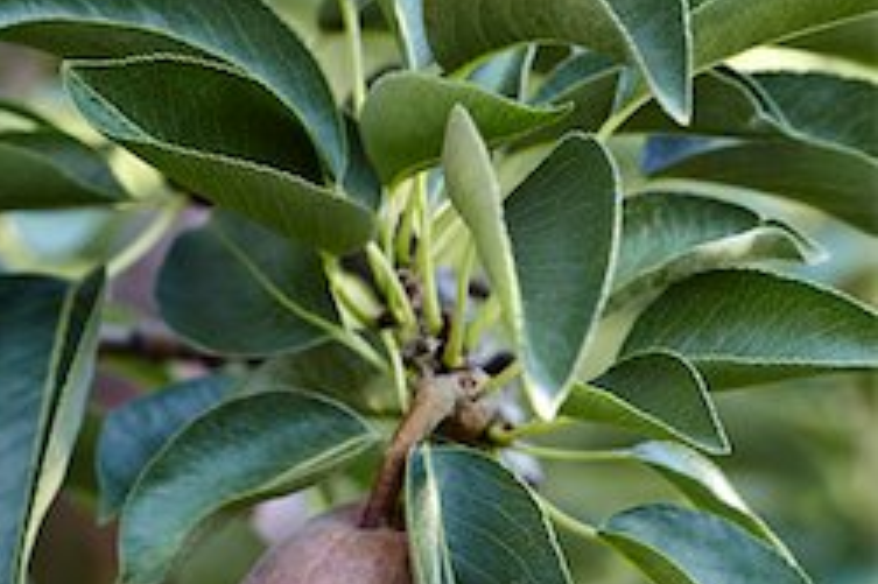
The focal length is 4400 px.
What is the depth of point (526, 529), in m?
0.67
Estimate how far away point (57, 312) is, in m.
0.78
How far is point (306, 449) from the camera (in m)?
0.71
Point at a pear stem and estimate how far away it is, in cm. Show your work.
Location: (407, 442)
Opposite edges: (362, 526), (459, 372)
Span in the image = √((459 - 362)² + (526 - 372)²) = 182 px
Real span ≈ 2.9 cm
Depth = focal length · real span / span in the image = 4400 · 2.9 / 182 = 70.1 cm
